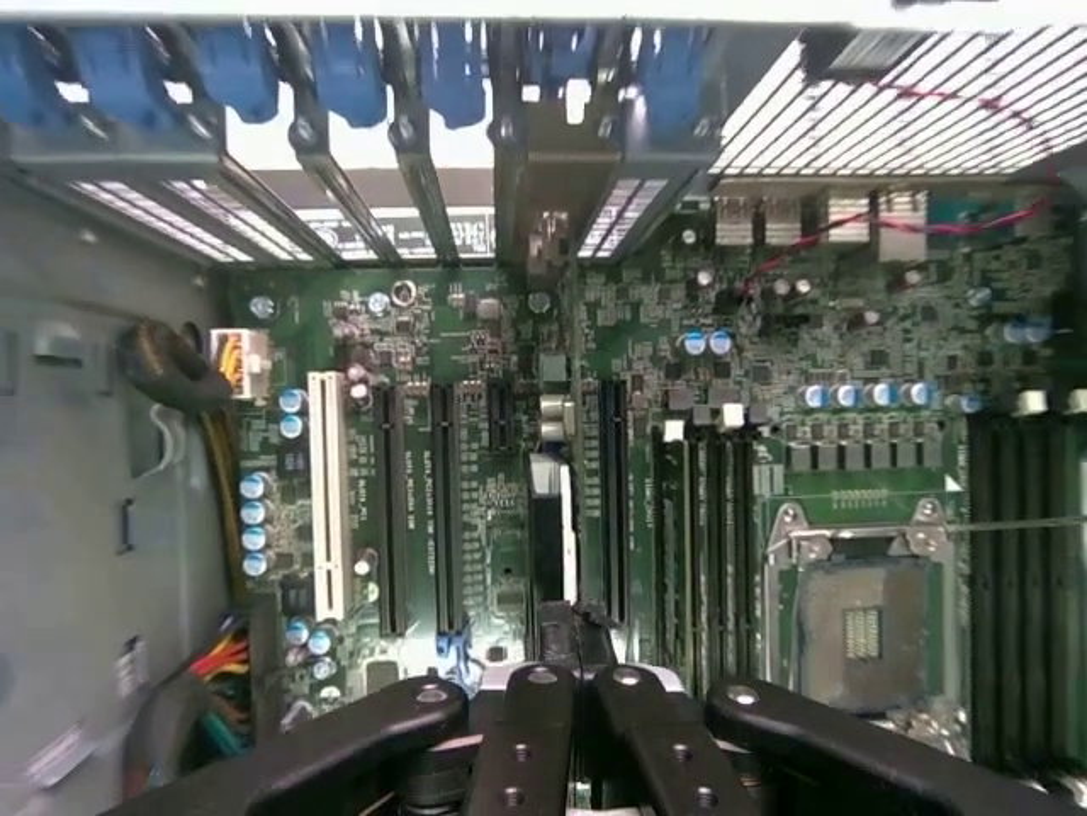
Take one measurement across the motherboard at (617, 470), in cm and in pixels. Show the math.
True size ≈ 31.0 cm
Edges: (242, 455), (1058, 488)
Apparent size = √((1058 − 242)² + (488 − 455)²) = 817 px
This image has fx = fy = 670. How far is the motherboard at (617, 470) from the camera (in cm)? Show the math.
Depth = focal length × true size ÷ apparent size = 670 × 31.0 ÷ 817 = 25.4 cm
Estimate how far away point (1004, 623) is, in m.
0.258
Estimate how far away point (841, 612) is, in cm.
25.4
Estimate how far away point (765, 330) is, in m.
0.251
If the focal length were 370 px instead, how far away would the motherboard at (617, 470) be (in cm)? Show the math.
Depth = focal length × true size ÷ apparent size = 370 × 31.0 ÷ 817 = 14.0 cm
